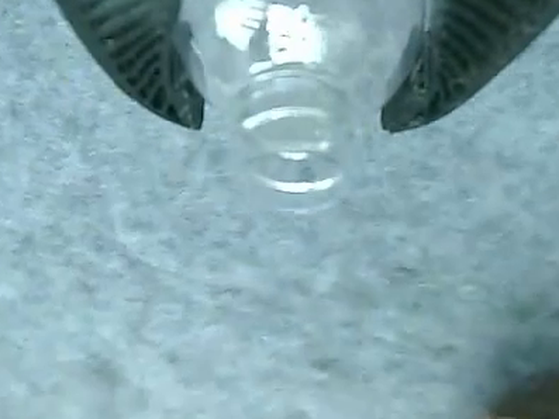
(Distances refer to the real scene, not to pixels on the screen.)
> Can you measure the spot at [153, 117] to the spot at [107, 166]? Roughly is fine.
Approximately 22 millimetres.
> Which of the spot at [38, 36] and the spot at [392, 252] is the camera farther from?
The spot at [38, 36].
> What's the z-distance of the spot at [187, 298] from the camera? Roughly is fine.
Approximately 196 millimetres.
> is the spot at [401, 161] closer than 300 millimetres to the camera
Yes.
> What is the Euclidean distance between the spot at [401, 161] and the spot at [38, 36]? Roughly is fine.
Approximately 127 millimetres.
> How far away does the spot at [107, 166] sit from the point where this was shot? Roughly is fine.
Approximately 206 millimetres.
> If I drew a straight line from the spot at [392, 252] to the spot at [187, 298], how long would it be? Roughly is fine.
Approximately 64 millimetres.
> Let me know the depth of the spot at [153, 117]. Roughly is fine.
Approximately 205 millimetres.
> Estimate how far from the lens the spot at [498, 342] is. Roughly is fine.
Approximately 178 millimetres.
